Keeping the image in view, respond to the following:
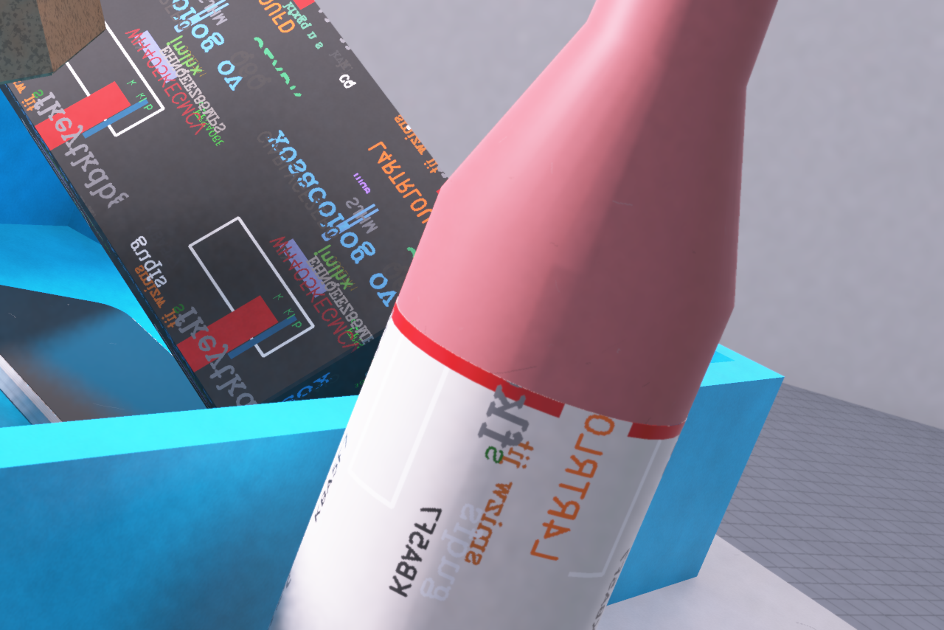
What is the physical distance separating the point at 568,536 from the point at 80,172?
270 mm

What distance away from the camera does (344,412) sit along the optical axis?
45.8 cm

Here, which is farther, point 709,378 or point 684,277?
point 709,378

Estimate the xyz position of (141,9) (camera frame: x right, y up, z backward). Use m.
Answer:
(-0.100, 0.092, -0.625)

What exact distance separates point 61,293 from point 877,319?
3963 millimetres

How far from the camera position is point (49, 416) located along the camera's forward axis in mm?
580

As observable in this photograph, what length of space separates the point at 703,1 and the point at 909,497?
367.9cm

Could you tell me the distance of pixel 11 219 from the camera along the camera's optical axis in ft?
2.571

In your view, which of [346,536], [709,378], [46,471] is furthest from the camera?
[709,378]

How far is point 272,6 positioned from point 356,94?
4.1cm

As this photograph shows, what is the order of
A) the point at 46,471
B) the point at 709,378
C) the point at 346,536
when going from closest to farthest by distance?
the point at 46,471 < the point at 346,536 < the point at 709,378

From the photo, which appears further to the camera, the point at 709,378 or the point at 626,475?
the point at 709,378

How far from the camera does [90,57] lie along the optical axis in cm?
61.9

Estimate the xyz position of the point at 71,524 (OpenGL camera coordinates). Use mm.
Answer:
(-73, -38, -377)

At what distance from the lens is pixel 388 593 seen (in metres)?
0.381

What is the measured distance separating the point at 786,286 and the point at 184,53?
3.898 metres

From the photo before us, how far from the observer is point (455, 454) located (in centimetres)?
37.5

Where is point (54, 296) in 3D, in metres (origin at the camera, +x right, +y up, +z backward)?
(-0.138, 0.006, -0.687)

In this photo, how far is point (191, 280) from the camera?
0.583 meters

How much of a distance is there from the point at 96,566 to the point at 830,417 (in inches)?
159.88

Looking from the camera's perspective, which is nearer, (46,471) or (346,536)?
(46,471)

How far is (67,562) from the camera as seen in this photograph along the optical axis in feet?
1.249

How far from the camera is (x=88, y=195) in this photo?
1.960 ft
